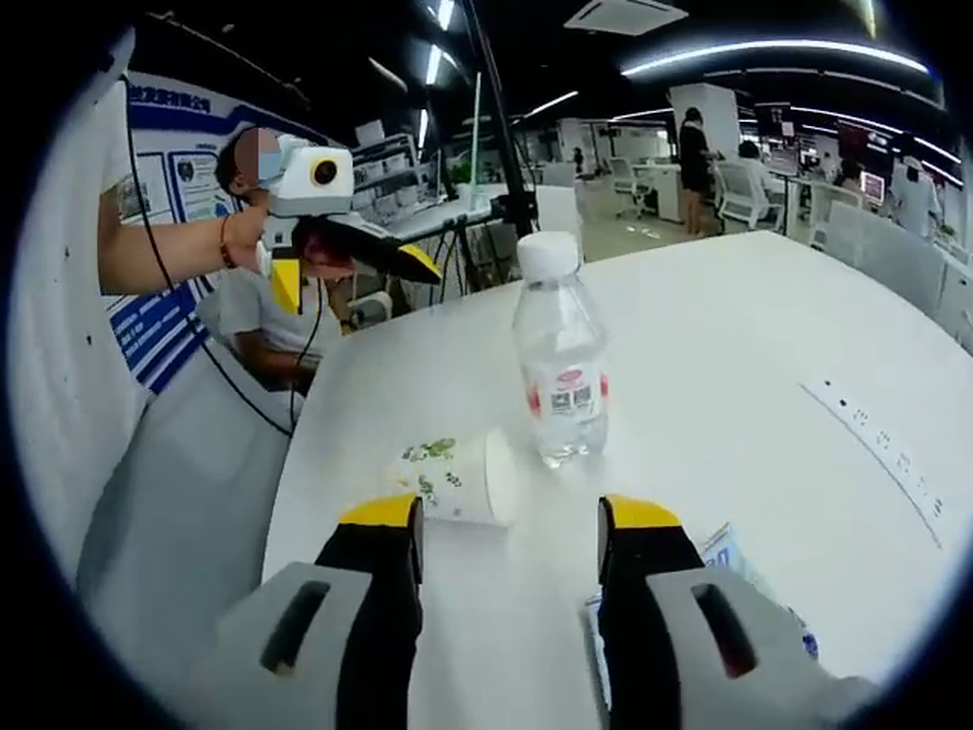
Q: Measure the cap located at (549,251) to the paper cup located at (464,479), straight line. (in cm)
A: The cap located at (549,251) and the paper cup located at (464,479) are 14.0 centimeters apart.
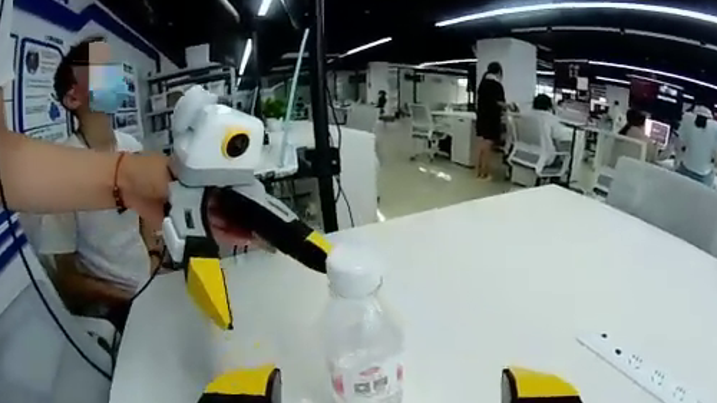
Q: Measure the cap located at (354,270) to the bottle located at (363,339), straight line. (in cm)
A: The cap located at (354,270) and the bottle located at (363,339) are 4.5 centimeters apart.
